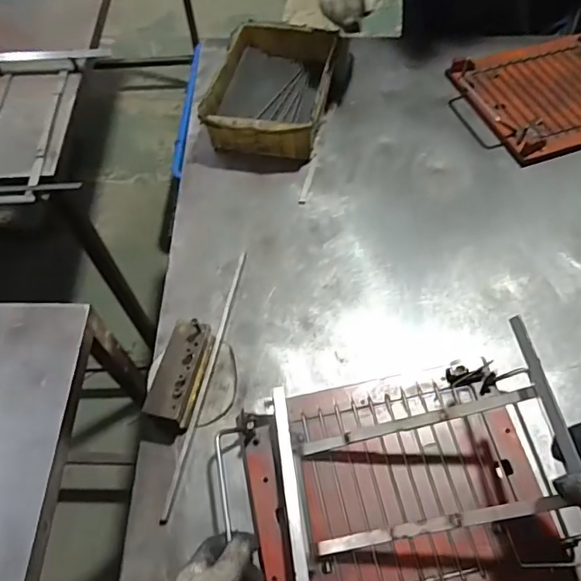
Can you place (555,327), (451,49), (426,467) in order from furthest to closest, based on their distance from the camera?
(451,49) > (555,327) > (426,467)

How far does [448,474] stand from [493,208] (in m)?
0.387

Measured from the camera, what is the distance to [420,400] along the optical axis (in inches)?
23.63

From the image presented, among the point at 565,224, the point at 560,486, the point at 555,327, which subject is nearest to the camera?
the point at 560,486

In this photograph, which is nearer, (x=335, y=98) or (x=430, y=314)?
(x=430, y=314)

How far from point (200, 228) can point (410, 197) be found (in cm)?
31.1

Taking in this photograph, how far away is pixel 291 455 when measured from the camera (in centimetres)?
55.2

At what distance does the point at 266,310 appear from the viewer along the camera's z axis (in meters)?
0.683

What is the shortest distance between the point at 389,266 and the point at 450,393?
194mm

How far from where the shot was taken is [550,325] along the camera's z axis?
661 mm

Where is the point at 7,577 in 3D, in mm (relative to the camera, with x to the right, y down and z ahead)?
(-225, 228, 410)

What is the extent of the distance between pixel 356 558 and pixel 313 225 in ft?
1.409

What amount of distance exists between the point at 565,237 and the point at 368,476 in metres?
0.442

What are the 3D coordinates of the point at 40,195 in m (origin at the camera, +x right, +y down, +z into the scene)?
(-0.322, -0.122, 0.667)

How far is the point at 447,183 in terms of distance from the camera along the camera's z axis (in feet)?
2.526

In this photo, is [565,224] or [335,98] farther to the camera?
[335,98]

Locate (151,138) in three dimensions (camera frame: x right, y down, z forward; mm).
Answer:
(-503, -551, 1872)

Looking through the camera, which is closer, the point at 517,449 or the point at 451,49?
the point at 517,449

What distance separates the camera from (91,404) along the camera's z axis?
4.037ft

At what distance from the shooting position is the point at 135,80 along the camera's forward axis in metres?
2.021

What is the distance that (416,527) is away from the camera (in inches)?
19.08

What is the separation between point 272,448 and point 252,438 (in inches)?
0.99

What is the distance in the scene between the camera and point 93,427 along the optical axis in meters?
1.237
